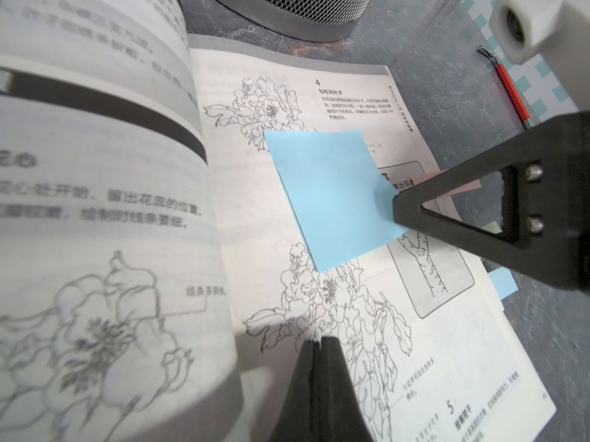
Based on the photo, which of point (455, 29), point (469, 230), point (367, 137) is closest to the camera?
point (469, 230)

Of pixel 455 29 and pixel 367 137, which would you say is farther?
pixel 455 29

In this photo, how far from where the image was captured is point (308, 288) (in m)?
0.11

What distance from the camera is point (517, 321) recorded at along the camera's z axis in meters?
0.18

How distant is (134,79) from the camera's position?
0.277ft

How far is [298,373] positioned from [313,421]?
0.01 m

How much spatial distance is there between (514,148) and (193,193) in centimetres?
13.5

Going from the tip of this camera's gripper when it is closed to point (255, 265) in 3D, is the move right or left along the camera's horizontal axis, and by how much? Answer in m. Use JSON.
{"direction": "left", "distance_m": 0.025}

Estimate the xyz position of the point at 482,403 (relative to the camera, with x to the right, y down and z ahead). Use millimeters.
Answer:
(101, 91, 126)

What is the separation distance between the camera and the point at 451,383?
0.12 metres

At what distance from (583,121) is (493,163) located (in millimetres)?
31

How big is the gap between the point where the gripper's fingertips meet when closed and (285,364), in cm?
1.3

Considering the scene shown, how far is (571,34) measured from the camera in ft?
0.32

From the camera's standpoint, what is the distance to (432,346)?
12.8 centimetres

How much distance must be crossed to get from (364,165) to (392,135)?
5.4 centimetres

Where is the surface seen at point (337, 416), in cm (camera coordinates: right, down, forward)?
(1.1, 4.6, 6.3)

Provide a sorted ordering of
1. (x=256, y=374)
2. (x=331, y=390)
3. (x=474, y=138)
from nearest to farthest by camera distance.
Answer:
(x=331, y=390)
(x=256, y=374)
(x=474, y=138)

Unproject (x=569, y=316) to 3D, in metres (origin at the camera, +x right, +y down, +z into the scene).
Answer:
(0.258, 0.085, 0.212)

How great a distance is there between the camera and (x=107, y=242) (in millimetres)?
69

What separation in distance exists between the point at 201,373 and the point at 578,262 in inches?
5.59

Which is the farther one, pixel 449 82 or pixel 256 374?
pixel 449 82

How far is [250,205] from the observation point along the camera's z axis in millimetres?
118

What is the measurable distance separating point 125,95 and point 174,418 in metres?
0.09

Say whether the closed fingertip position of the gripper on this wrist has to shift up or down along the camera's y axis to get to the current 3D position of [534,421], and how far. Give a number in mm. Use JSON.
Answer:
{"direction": "down", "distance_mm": 65}

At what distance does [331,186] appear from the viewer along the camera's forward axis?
0.14 m

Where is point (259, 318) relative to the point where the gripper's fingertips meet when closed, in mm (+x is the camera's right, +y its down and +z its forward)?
(-22, -12, 6)

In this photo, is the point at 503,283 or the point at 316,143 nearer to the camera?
the point at 316,143
